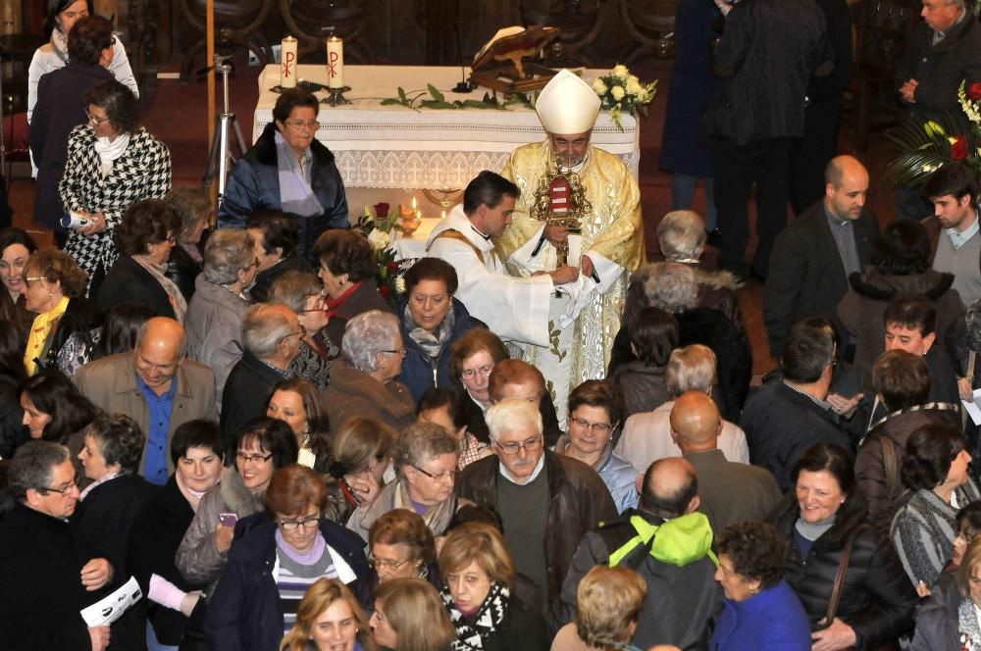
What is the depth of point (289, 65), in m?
19.725
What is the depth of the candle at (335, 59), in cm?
1954.6
